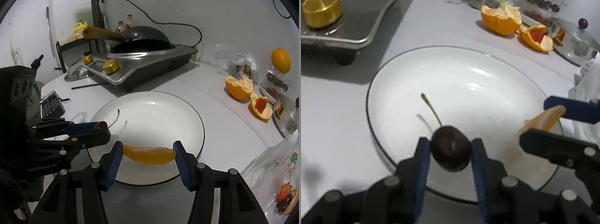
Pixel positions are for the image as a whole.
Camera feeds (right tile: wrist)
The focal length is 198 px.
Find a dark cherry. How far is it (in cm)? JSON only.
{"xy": [451, 152], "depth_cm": 10.8}
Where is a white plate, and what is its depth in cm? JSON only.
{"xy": [483, 81], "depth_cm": 23.4}
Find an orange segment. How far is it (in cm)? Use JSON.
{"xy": [542, 119], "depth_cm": 14.2}
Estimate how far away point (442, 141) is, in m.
0.111
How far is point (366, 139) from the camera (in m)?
0.157
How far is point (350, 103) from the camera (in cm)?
18.0
